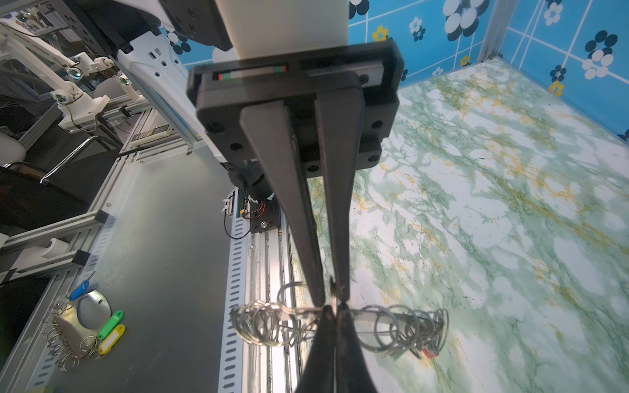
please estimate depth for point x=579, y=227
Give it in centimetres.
37
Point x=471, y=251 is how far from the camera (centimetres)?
39
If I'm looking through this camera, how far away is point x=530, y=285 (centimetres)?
34
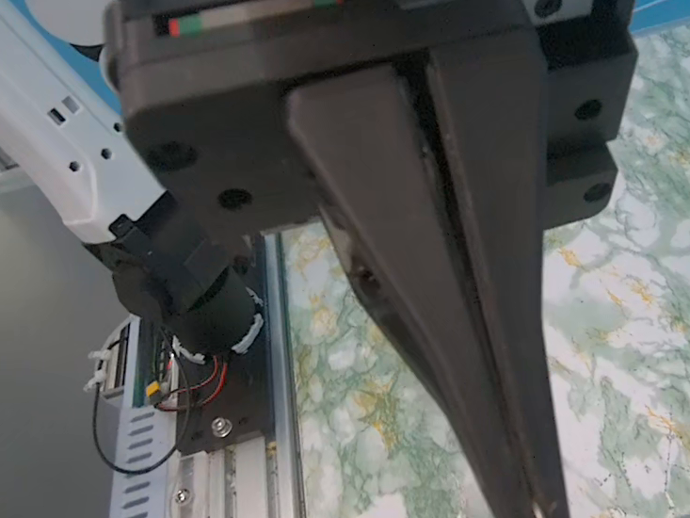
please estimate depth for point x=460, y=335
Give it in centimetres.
10
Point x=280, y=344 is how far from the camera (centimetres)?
55
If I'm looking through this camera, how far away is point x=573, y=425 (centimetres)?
43
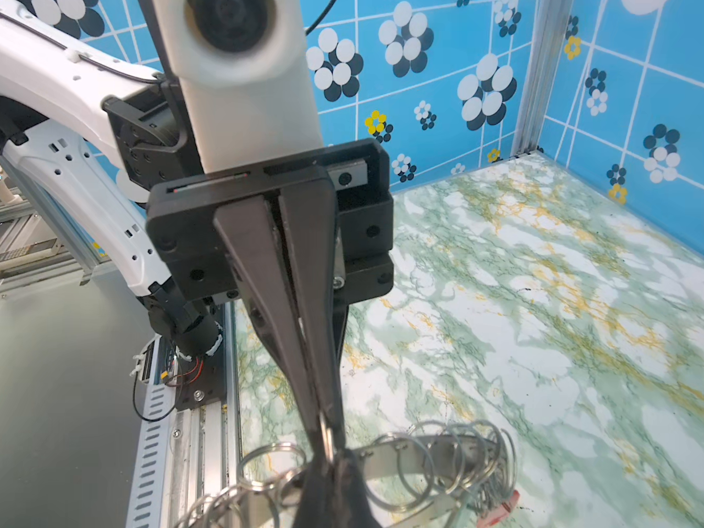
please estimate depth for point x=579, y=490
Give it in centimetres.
37
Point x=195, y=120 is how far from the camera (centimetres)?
13
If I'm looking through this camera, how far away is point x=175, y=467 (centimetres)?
41
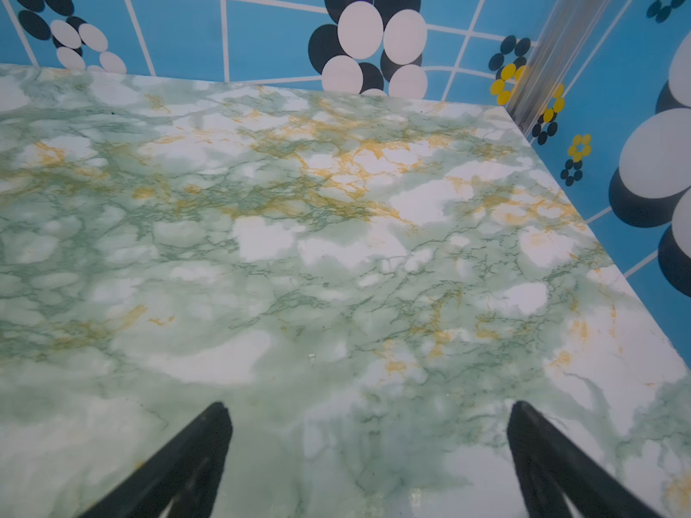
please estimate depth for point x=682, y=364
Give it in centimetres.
20
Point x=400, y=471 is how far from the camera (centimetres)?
15
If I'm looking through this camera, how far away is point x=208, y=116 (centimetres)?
31
